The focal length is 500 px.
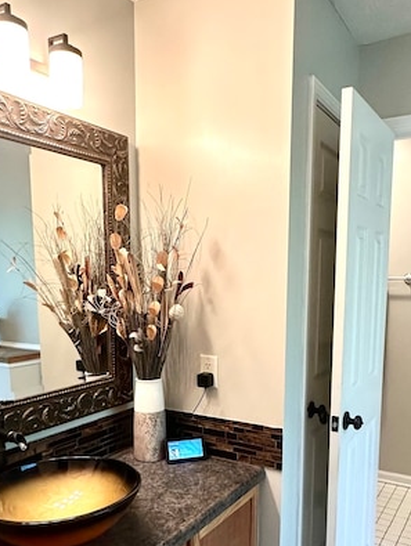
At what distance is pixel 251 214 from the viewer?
1.75 meters

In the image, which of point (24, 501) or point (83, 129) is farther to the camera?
point (83, 129)

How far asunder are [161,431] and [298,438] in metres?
0.52

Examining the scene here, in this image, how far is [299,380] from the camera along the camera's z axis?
1.80 meters

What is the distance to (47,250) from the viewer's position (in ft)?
5.49

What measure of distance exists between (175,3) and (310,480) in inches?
75.8

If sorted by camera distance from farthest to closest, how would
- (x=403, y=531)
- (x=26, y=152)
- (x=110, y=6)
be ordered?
(x=403, y=531) → (x=110, y=6) → (x=26, y=152)

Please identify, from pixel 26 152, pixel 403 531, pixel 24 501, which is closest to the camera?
pixel 24 501

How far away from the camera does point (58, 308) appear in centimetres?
169

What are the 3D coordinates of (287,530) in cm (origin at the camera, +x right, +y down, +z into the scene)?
(31, 97, 172)

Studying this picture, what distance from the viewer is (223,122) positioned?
1821 mm

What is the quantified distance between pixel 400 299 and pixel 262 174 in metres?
2.00

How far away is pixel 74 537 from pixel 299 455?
0.98 meters

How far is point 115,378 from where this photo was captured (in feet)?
6.02

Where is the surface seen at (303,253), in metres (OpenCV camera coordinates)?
(0.36, -0.05, 1.82)

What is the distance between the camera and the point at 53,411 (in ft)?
5.24

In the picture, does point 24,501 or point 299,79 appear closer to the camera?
point 24,501

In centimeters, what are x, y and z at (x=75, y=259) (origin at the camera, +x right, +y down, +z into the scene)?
(-44, -3, 174)

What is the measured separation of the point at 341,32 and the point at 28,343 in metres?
1.73

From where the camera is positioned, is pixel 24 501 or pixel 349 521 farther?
pixel 349 521

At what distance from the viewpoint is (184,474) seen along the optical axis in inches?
63.3

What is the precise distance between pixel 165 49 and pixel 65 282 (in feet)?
3.08

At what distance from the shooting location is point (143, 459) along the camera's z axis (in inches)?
67.3
